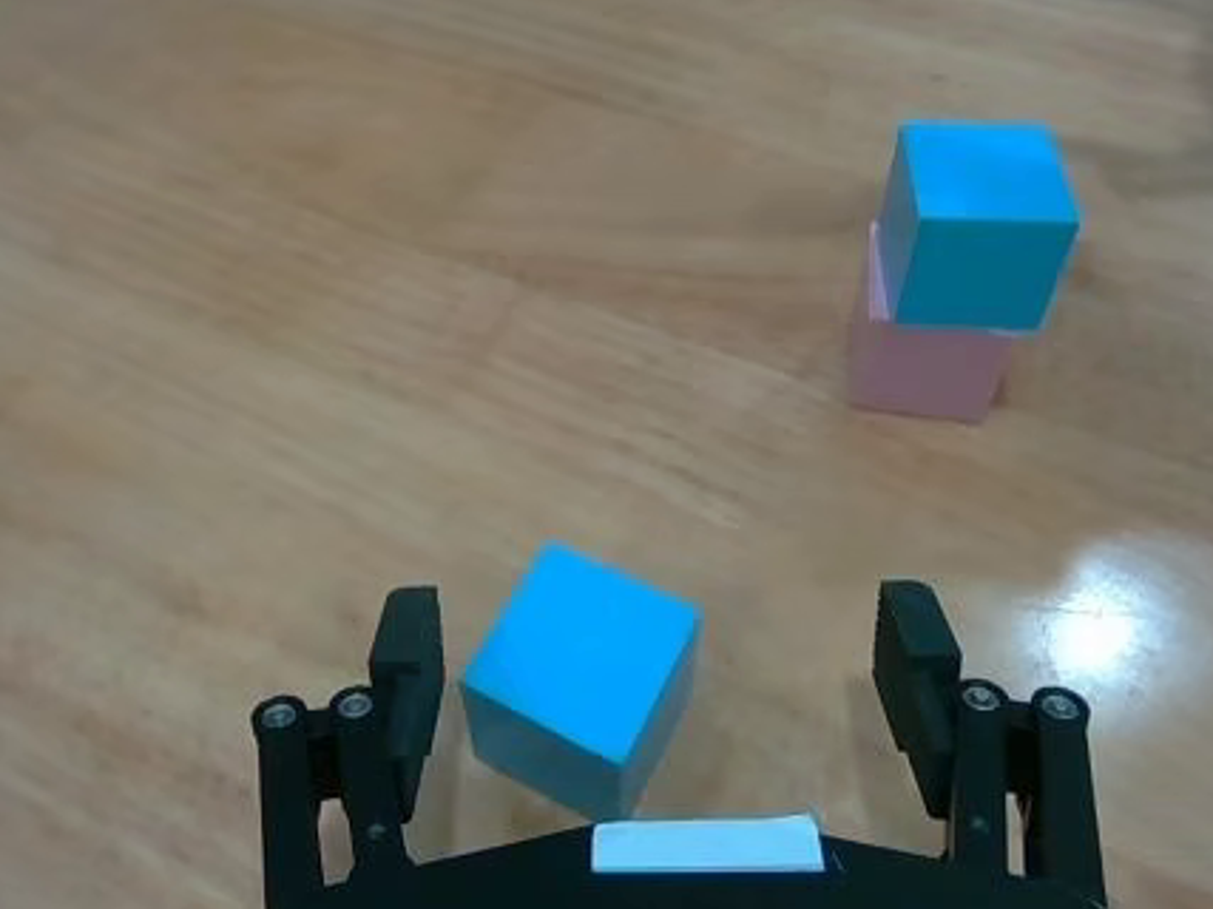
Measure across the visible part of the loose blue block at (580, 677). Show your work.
Real size: about 4.1 cm
Edges: (524, 786), (633, 577)
Apparent size = sqrt((633 - 524)^2 + (786 - 577)^2) = 236 px
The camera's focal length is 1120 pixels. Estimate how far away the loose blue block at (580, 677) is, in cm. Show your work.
Distance = focal length * real size / apparent size = 1120 * 4.1 / 236 = 19.5 cm
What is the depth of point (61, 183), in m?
0.312
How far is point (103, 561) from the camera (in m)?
0.228
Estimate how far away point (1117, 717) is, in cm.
20.2
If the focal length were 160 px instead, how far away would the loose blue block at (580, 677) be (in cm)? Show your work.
Distance = focal length * real size / apparent size = 160 * 4.1 / 236 = 2.8 cm
